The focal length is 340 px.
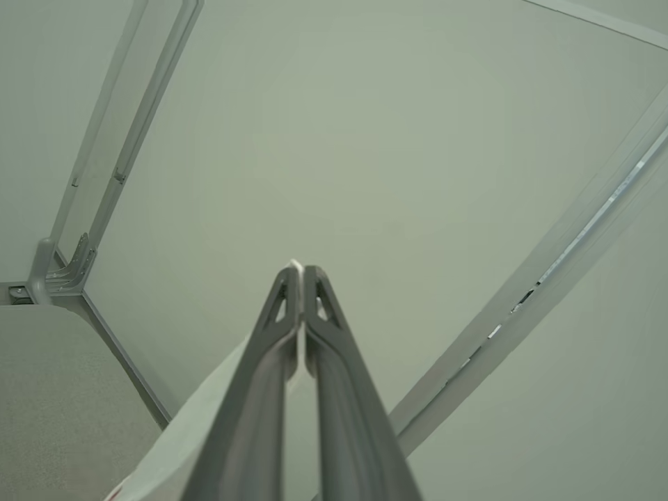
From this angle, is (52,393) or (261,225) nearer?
(52,393)

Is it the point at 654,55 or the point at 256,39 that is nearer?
the point at 654,55

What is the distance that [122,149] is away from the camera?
830 mm

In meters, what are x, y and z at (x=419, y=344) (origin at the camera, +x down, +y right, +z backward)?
(0.154, 0.139, -0.589)

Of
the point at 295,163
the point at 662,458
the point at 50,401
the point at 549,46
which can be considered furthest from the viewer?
the point at 295,163

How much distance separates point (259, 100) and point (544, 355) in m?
0.680

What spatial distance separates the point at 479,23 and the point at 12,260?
1187 millimetres

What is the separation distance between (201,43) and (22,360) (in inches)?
28.77

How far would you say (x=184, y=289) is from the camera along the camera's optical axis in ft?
2.596

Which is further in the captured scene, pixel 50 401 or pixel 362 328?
pixel 362 328

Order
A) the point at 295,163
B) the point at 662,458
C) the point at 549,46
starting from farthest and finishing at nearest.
1. the point at 295,163
2. the point at 549,46
3. the point at 662,458

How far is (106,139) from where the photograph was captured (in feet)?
2.737

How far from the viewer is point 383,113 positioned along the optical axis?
617 mm

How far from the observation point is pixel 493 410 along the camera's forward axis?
0.552 m

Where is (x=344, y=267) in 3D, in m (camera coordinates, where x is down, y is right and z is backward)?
(0.031, 0.019, -0.639)

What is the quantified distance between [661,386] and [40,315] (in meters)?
0.905

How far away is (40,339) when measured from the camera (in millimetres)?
479

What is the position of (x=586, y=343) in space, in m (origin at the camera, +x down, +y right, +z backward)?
(0.126, 0.339, -0.499)

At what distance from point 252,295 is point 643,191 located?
0.635 metres

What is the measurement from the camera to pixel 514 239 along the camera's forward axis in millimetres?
541

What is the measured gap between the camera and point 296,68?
0.682 meters

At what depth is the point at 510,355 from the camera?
0.541 metres

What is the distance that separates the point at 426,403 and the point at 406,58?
22.99 inches
